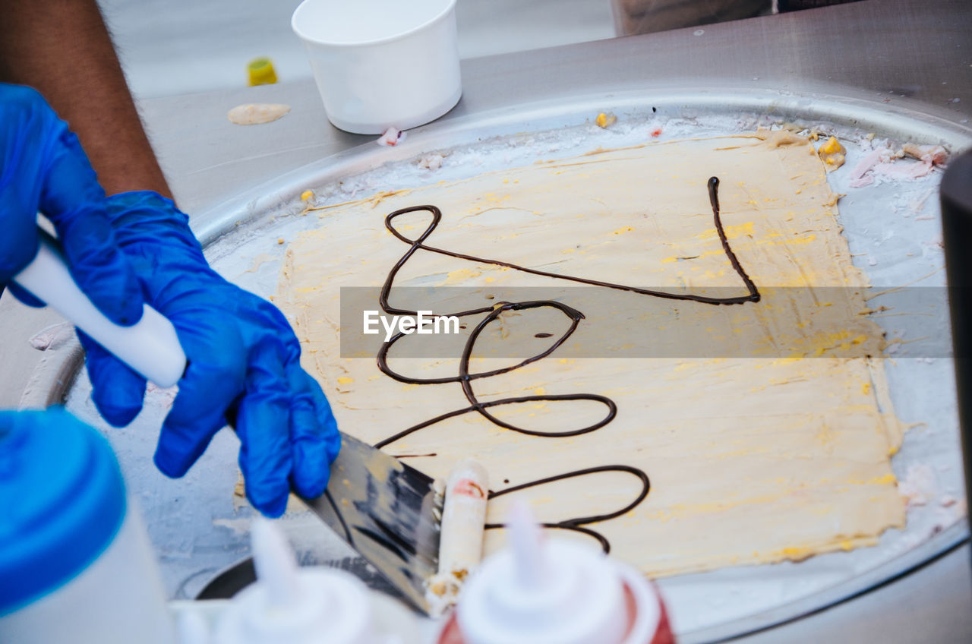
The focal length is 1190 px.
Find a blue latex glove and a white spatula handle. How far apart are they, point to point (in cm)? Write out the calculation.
Blue latex glove: at (218, 364), depth: about 57.5 cm
White spatula handle: at (115, 338), depth: about 53.6 cm
Difference across the image: about 4.0 cm
Depth difference = 57.5 - 53.6 = 3.9 cm
Distance = sqrt(difference across the image^2 + depth difference^2) = sqrt(4.0^2 + 3.9^2) = 5.6 cm
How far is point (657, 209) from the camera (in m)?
0.830
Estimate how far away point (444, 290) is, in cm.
81.3
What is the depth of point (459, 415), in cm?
71.1
